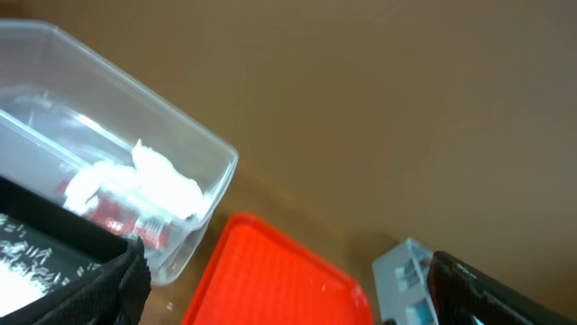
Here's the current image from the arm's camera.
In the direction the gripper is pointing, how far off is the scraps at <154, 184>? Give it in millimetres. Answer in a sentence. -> Counting only the direction the gripper points, the scraps at <154, 184> are ahead of the jaw tips by 281 mm.
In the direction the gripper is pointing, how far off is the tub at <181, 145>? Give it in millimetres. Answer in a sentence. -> Counting only the direction the gripper points, the tub at <181, 145> is ahead of the jaw tips by 336 mm.
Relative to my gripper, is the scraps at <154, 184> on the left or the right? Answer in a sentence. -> Aligning the TCP with the scraps at <154, 184> requires a shift to the left.
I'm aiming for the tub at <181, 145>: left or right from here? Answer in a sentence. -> For alignment with the tub at <181, 145>, the direction of travel is left.
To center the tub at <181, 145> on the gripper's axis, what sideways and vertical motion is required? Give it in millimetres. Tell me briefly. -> Move 162 mm to the left and 97 mm down.
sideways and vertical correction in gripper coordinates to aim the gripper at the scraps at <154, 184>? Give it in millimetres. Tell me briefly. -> Move 187 mm to the left and 133 mm down.
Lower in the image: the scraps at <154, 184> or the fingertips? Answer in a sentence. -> The fingertips are lower in the image.
